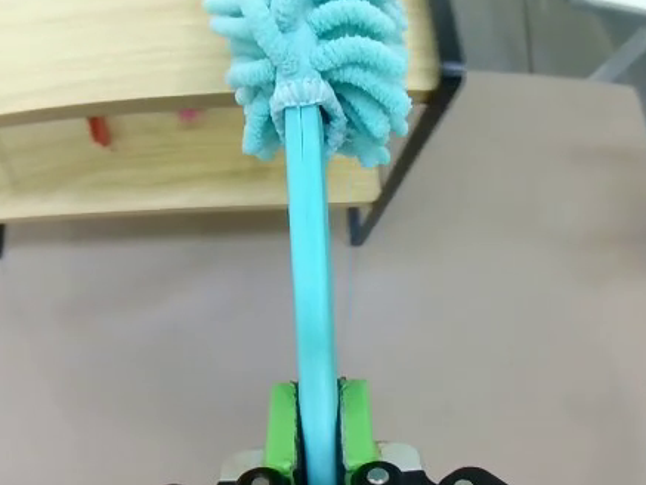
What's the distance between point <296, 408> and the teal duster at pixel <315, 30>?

Roughly 9.7 centimetres in a straight line.

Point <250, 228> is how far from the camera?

I'd say 55.4 centimetres.

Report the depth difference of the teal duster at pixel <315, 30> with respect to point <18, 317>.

Just about -38.3 centimetres.

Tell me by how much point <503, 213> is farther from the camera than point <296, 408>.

Approximately 44.8 centimetres.

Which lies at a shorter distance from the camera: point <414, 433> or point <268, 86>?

Point <268, 86> is closer to the camera.

